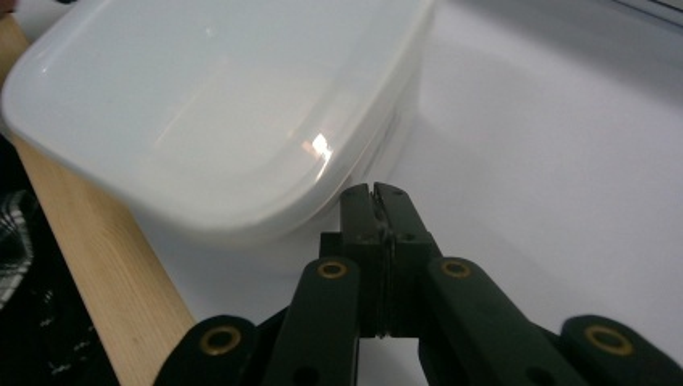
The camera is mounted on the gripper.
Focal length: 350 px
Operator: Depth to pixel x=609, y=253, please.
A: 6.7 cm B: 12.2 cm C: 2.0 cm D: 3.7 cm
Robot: B: 12.2 cm
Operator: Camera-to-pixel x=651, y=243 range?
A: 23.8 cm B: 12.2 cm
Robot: B: 12.2 cm
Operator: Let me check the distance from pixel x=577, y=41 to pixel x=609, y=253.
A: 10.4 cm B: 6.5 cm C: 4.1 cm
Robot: A: 10.4 cm
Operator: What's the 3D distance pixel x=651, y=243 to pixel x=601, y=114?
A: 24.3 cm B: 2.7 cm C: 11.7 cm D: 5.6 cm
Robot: D: 5.6 cm
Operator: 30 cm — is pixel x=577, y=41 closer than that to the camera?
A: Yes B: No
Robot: A: Yes
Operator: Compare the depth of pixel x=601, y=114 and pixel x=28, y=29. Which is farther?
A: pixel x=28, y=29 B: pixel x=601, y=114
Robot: A: pixel x=28, y=29
